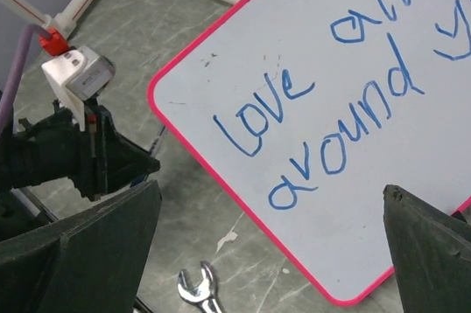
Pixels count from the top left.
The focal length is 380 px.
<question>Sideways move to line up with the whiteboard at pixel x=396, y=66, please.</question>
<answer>4.5 inches right, roughly.</answer>
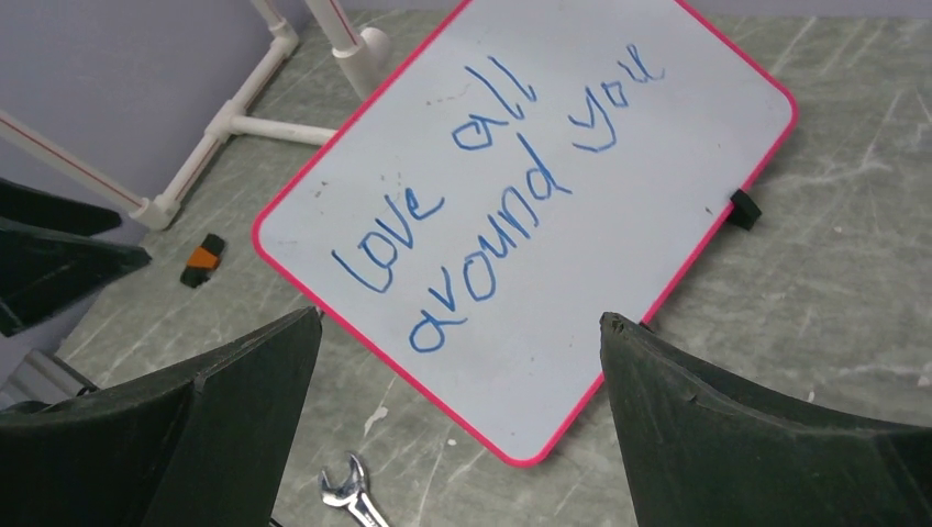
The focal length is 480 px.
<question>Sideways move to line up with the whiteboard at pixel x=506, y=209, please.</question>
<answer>1.2 inches right, roughly.</answer>
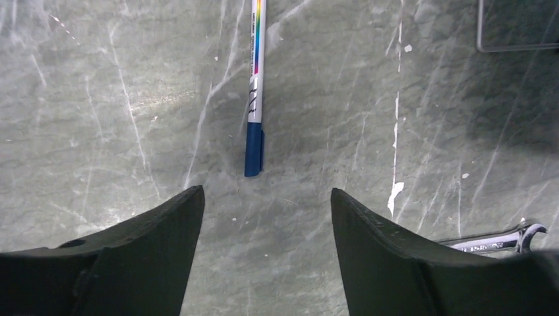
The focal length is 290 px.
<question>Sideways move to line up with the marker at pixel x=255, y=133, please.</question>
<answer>0.5 inches left, roughly.</answer>
